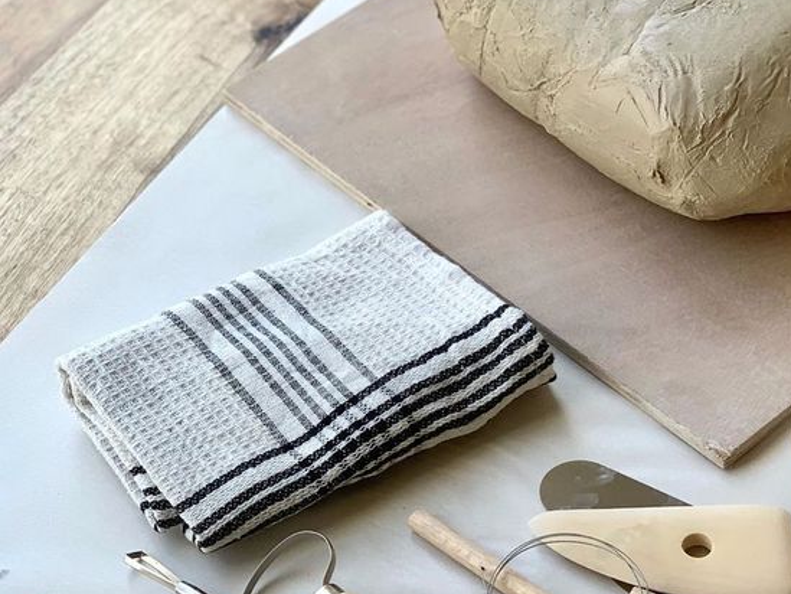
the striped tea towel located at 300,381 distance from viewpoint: 90.3 cm.
